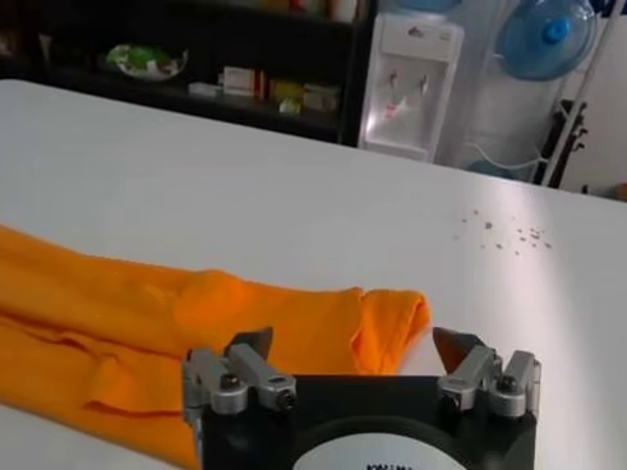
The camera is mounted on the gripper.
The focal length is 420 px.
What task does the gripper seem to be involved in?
Handling or folding cloth
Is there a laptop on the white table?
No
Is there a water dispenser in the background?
Yes
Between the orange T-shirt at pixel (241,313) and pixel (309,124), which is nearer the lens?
The orange T-shirt at pixel (241,313)
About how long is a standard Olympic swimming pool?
An Olympic swimming pool is 50 metres long.
